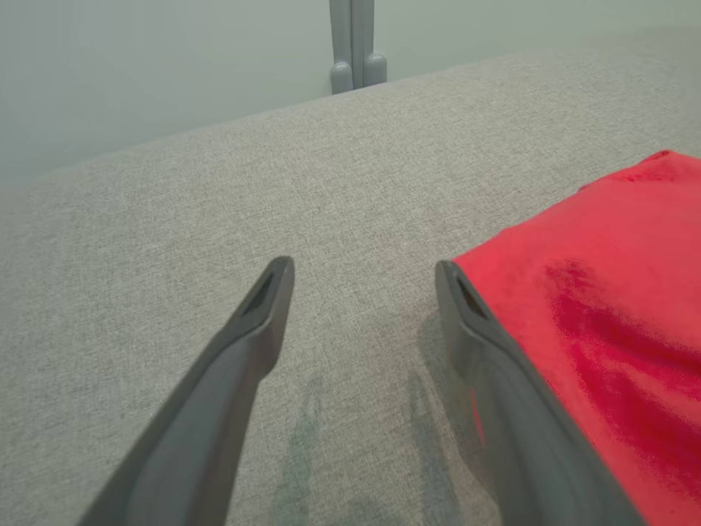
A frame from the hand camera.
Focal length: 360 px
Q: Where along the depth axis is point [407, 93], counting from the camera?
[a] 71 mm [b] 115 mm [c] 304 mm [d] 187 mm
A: [c] 304 mm
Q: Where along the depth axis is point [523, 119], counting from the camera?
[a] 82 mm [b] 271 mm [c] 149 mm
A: [b] 271 mm
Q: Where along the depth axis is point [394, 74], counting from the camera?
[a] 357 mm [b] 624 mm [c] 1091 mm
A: [b] 624 mm
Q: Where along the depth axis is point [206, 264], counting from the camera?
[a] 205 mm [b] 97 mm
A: [a] 205 mm
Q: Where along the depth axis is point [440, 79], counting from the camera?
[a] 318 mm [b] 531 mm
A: [a] 318 mm
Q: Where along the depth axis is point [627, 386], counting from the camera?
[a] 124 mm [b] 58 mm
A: [a] 124 mm
